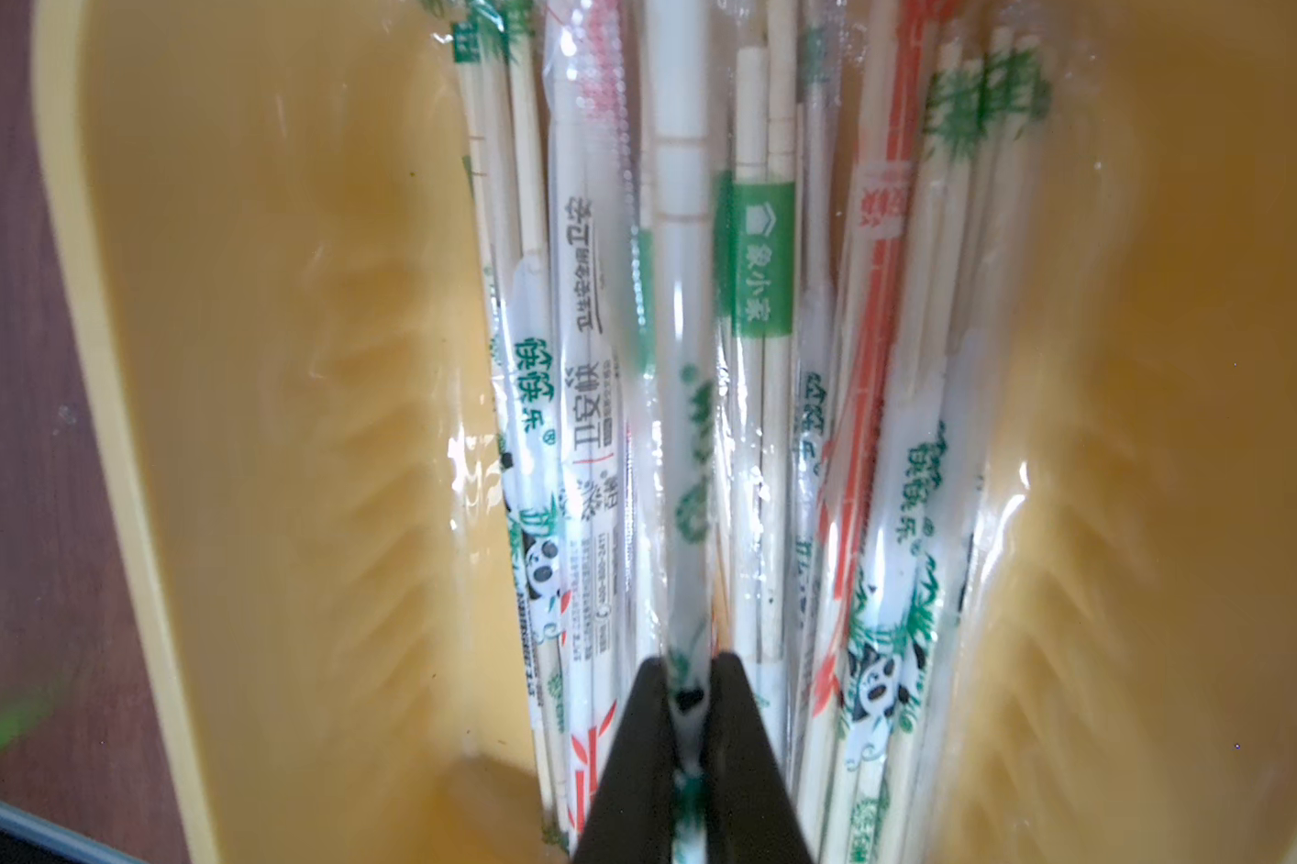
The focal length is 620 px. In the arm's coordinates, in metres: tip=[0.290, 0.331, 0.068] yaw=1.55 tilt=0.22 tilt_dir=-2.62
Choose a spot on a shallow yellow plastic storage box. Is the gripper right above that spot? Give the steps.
Shallow yellow plastic storage box: at (1151, 771)
Where the gripper would land: (707, 698)
Offset right in the image ~ 0.072 m
Offset up in the image ~ -0.015 m
Image right, in the arm's axes = (cos(yaw), sin(yaw)) = (cos(1.55), sin(1.55)) = (0.021, 1.000)
Image up, in the arm's axes = (-sin(yaw), cos(yaw)) = (-1.000, 0.021)
Move = offset right * image right + offset up * image up = 0.072 * (0.021, 1.000) + (-0.015) * (-1.000, 0.021) = (0.017, 0.072) m
Goal = tip + move = (0.290, 0.331) + (0.017, 0.072) = (0.307, 0.403) m
Distance to move = sqrt(0.017**2 + 0.072**2) = 0.074 m
Lined up (within 0.02 m)? 0.074 >= 0.02, so no
